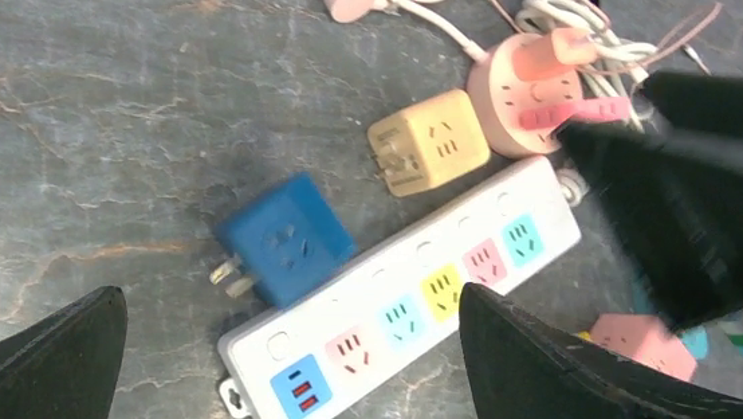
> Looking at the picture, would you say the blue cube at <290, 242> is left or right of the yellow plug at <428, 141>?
left
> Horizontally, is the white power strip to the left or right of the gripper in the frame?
right
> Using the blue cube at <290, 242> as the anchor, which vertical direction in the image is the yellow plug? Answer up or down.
up
